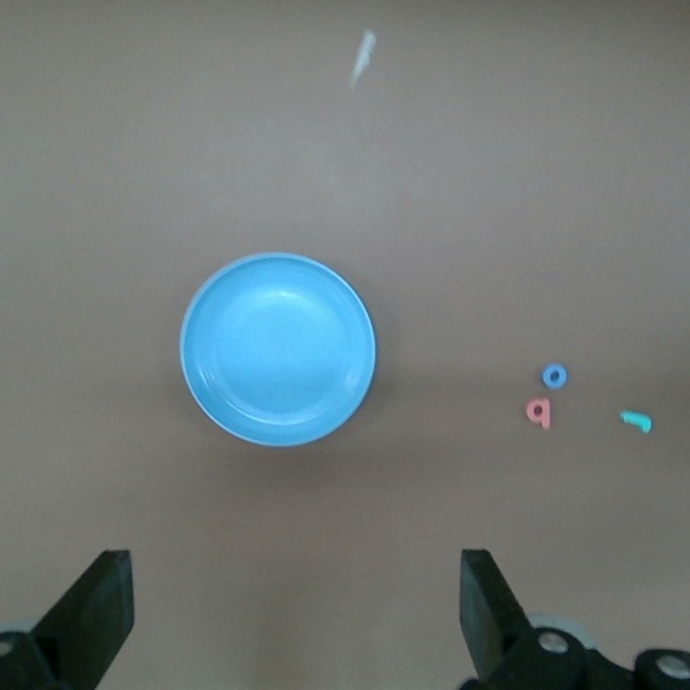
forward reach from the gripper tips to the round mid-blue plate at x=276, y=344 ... 42.5 cm
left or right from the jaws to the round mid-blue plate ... left
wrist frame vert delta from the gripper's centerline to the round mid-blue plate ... up 3.3 cm
